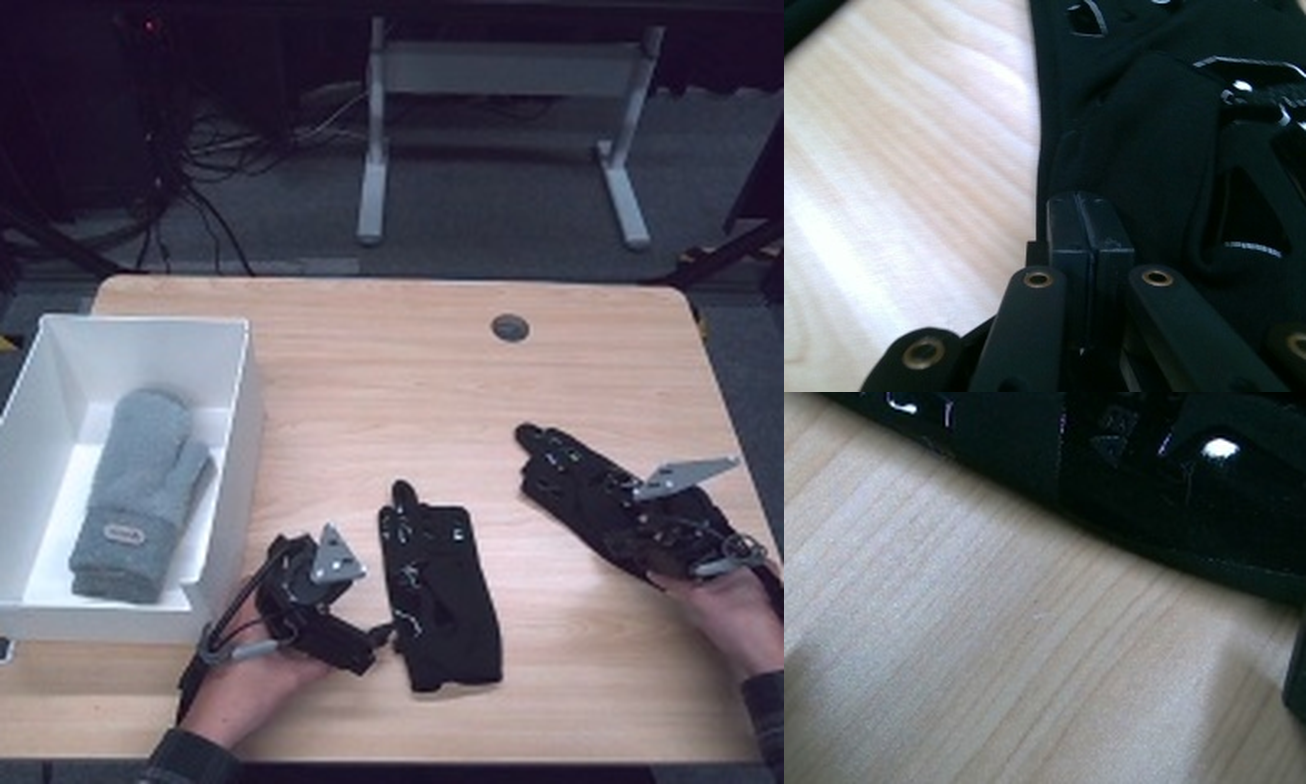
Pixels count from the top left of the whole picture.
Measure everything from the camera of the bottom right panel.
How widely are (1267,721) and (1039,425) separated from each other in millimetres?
71

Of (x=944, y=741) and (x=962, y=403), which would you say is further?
(x=962, y=403)

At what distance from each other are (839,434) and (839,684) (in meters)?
0.057

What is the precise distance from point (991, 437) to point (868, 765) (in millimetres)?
68

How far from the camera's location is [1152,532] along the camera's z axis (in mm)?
106

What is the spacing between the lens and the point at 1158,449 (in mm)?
109

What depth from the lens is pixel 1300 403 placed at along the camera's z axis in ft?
0.366

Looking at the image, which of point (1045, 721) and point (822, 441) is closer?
point (1045, 721)

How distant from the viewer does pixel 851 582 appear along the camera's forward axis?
10.1 cm

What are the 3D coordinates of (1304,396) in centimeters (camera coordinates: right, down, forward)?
(5.1, -3.8, 11.2)

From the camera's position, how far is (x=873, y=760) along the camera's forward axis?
0.289 feet

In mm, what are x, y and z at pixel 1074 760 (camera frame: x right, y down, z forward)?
(5, 30, 92)

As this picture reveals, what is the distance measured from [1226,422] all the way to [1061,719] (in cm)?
6.7

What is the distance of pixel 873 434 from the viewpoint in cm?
11.7

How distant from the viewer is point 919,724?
92 millimetres

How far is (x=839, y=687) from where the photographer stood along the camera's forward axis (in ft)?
0.304

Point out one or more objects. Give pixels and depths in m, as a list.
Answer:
- glove [1228, 430]: 0.110 m
